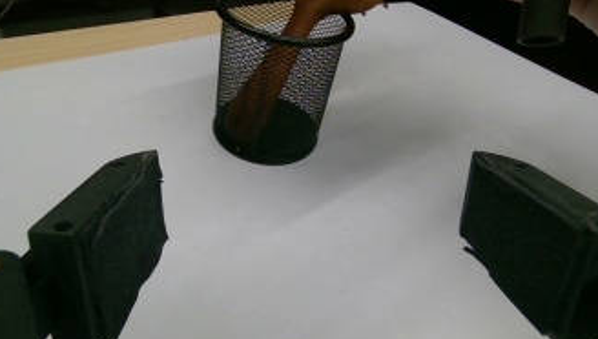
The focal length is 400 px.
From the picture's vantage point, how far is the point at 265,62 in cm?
23.8

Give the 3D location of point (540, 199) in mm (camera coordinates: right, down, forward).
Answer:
(48, 6, 79)

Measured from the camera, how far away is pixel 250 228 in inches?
9.63

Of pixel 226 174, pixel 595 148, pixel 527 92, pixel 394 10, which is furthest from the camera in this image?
pixel 394 10

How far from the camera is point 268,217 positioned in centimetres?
25.3

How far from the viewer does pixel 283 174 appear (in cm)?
28.6

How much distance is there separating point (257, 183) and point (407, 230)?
0.349ft

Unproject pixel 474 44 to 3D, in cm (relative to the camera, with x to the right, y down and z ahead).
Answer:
(23.9, -16.9, 54.3)

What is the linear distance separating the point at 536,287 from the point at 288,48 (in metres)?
0.184

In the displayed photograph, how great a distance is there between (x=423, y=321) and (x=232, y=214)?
12.8 cm

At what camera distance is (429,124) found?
1.215 ft

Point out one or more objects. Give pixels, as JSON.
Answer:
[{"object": "black round wire-mesh cup", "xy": [279, 82]}]

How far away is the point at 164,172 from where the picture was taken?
0.875 feet

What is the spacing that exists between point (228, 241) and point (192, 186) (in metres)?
0.051

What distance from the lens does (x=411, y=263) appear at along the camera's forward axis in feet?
0.812

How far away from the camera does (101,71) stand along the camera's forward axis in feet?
1.113

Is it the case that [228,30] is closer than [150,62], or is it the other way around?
[228,30]

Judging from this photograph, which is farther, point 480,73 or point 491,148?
point 480,73
